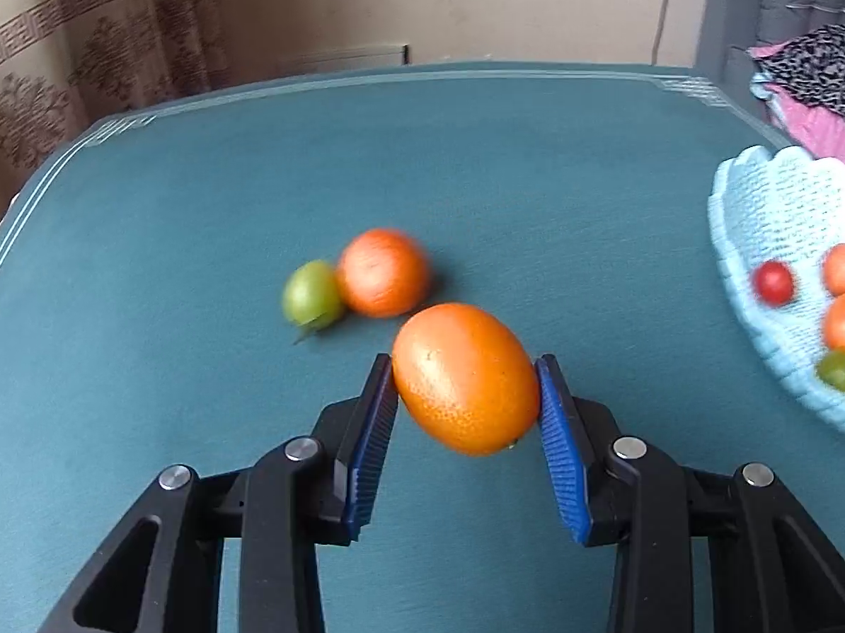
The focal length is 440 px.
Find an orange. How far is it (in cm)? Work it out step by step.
Pixel: (465, 377)
Endpoints: (423, 310), (507, 445)
Apparent size = √((507 − 423)² + (445 − 310)²) = 159 px
Real size ≈ 4.0 cm
Depth = focal length × real size / apparent size = 440 × 4.0 / 159 = 11.1 cm
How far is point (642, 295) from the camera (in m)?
0.215
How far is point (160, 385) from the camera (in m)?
0.159
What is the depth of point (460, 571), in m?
0.122
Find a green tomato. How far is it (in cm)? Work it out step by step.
Pixel: (311, 297)
Endpoints: (301, 266), (319, 329)
Apparent size = √((319 − 301)² + (329 − 266)²) = 66 px
Real size ≈ 2.9 cm
Depth = focal length × real size / apparent size = 440 × 2.9 / 66 = 19.3 cm
